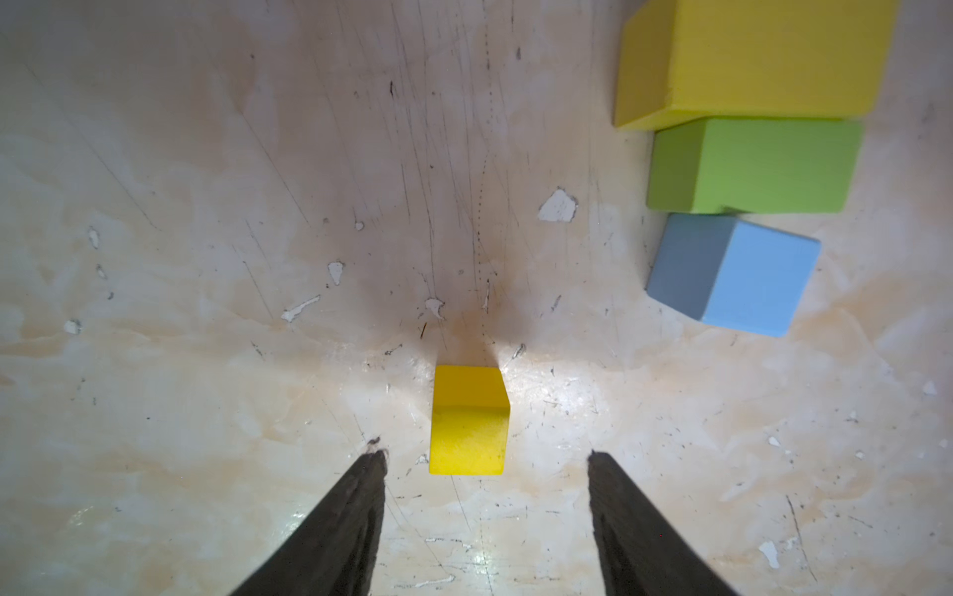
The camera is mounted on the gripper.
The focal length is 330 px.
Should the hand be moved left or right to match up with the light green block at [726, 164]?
Right.
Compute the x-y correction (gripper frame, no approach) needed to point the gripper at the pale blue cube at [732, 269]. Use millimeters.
76 mm to the right, 47 mm up.
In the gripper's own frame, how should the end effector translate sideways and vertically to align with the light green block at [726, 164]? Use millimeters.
72 mm to the right, 74 mm up.
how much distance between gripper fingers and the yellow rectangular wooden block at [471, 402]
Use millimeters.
20 mm.
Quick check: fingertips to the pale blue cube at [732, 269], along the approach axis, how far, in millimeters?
29 mm.
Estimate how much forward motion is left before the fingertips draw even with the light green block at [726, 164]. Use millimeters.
39 mm.
